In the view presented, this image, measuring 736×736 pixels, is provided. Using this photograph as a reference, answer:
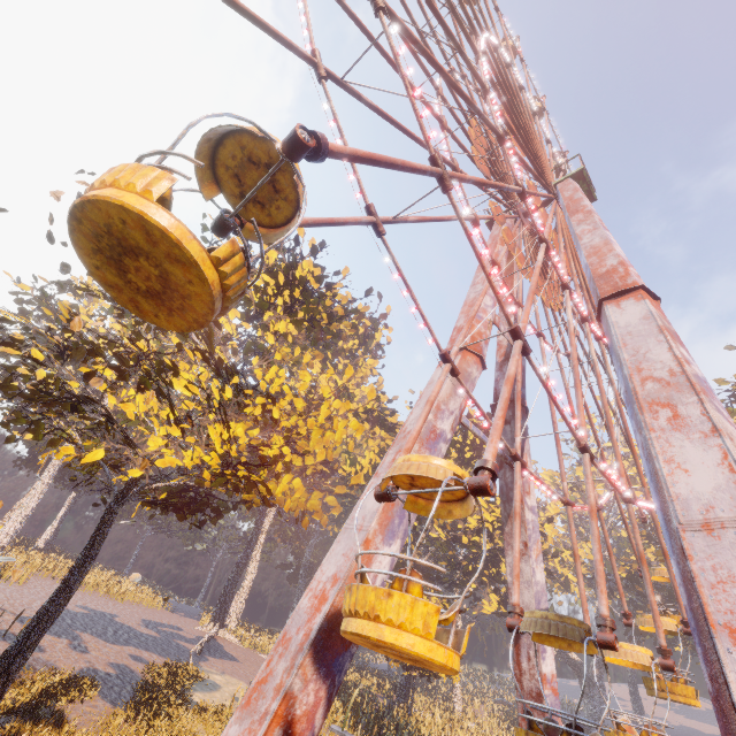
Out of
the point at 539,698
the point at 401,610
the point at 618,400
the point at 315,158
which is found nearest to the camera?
the point at 401,610

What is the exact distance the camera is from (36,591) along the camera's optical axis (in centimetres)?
2634

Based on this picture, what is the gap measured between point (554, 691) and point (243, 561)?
31086mm

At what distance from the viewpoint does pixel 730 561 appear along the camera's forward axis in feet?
15.6

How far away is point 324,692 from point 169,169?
919 cm

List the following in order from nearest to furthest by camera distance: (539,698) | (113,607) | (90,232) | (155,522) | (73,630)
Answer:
(90,232) → (539,698) → (73,630) → (113,607) → (155,522)

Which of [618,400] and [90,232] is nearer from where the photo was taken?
[90,232]

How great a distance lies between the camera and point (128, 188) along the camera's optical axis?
3.34 meters

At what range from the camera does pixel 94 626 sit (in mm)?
22625

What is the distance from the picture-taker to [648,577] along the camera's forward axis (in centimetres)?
1177

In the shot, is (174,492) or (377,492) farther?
(174,492)

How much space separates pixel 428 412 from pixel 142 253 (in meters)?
6.63

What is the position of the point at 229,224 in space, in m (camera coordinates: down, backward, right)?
(-2.30, -5.91, -2.22)

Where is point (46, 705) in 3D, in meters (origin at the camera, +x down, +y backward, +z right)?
(12.00, -13.09, -11.43)

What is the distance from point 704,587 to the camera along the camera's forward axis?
4.70 m

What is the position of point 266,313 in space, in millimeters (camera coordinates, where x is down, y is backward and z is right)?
(-2540, -17109, -4732)

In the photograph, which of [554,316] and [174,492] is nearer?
[174,492]

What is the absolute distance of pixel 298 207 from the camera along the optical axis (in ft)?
18.0

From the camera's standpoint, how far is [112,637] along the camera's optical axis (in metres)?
21.8

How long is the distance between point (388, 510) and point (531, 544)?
29.3 ft

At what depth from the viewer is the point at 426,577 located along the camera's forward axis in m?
36.1

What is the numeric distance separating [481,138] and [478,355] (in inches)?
515

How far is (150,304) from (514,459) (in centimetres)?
1106
